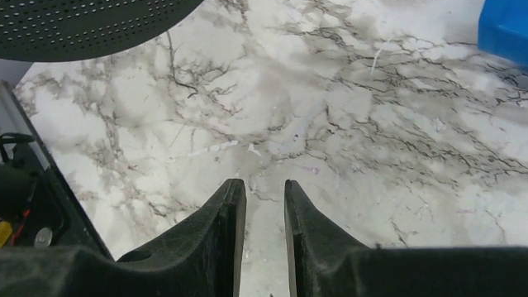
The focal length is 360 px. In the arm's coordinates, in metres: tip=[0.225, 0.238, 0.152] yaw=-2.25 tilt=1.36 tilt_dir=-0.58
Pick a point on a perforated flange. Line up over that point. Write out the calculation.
Perforated flange: pixel (32, 1)
Going straight down, the gripper lands at: (353, 243)
Gap right in the picture ≈ -0.099 m
Gap up in the picture ≈ 0.095 m
Picture right, in the arm's axes = (cos(yaw), sin(yaw)) = (cos(-2.25), sin(-2.25)) = (-0.628, -0.778)
Picture up, in the arm's axes = (-sin(yaw), cos(yaw)) = (0.778, -0.628)
Move = gap right × picture right + gap up × picture up = -0.099 × (-0.628, -0.778) + 0.095 × (0.778, -0.628) = (0.136, 0.017) m
New position = tip + move = (0.225, 0.238) + (0.136, 0.017) = (0.361, 0.255) m
Distance to move = √(0.136² + 0.017²) = 0.137 m
Lined up already (within 0.02 m)? 0.137 ≥ 0.02, so no
